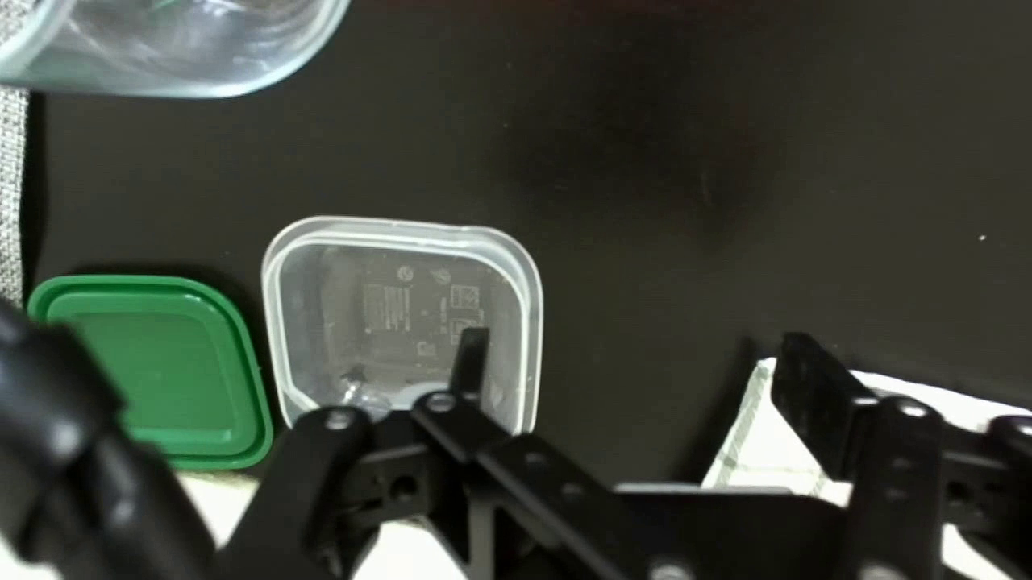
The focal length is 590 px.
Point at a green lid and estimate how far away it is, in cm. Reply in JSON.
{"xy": [154, 371], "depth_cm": 24.0}
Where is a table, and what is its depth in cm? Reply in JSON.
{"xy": [645, 217], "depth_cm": 19.6}
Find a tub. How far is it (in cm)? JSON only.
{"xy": [395, 299], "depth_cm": 21.6}
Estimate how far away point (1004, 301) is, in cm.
19.2
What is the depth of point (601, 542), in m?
0.073
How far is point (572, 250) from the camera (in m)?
0.204
